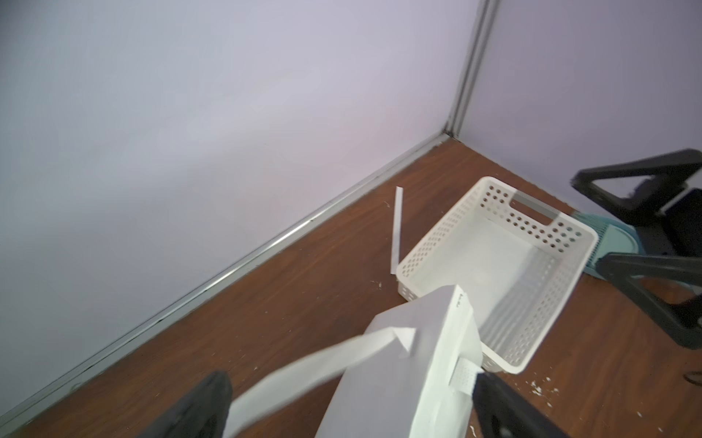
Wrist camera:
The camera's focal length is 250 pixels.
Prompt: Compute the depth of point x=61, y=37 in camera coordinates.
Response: 22.0cm

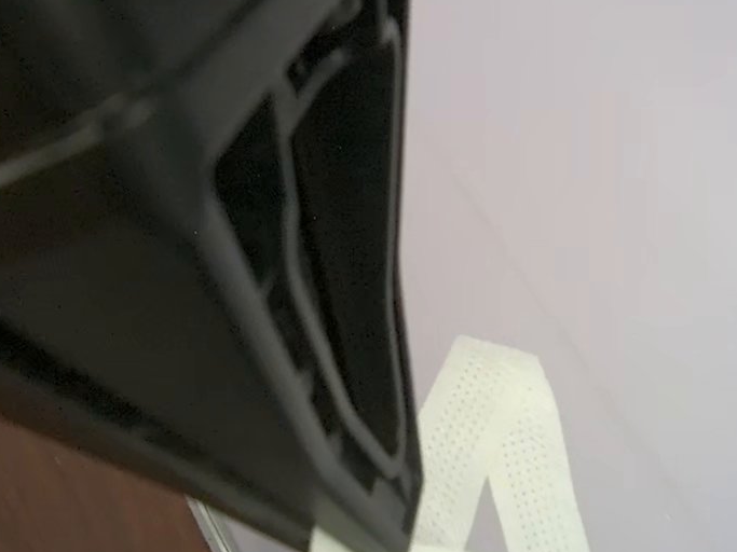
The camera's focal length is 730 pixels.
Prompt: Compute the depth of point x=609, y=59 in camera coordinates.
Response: 49.8cm

